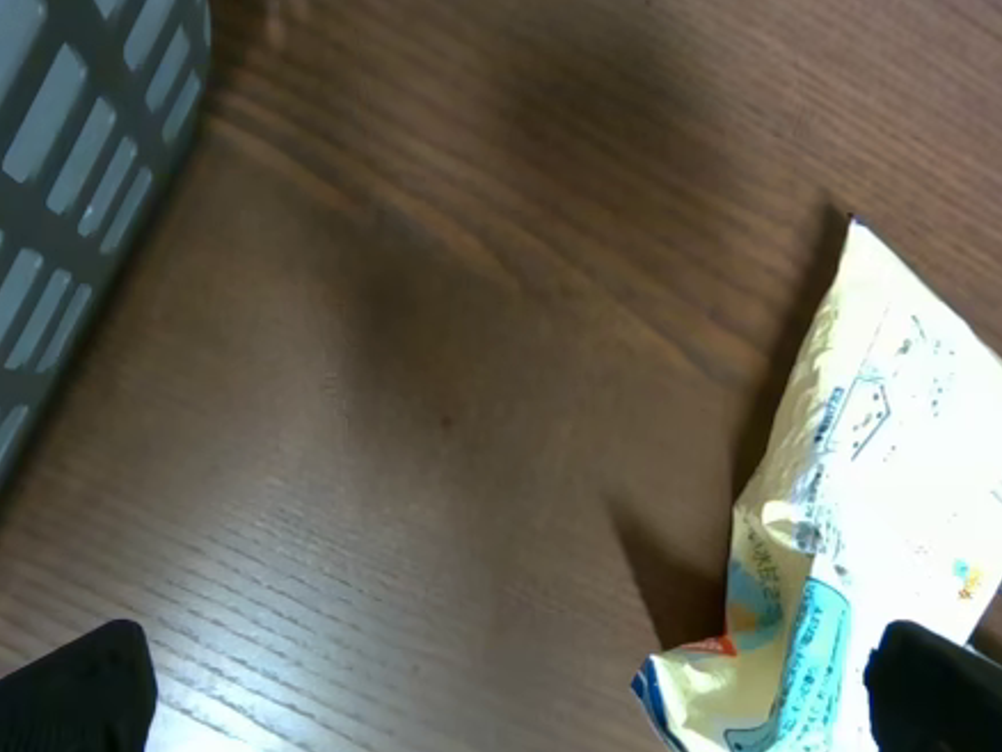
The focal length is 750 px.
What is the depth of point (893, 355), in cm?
24.5
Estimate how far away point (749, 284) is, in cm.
29.1
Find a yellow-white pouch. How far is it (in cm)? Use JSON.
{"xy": [923, 449], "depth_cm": 24.8}
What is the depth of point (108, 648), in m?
0.087
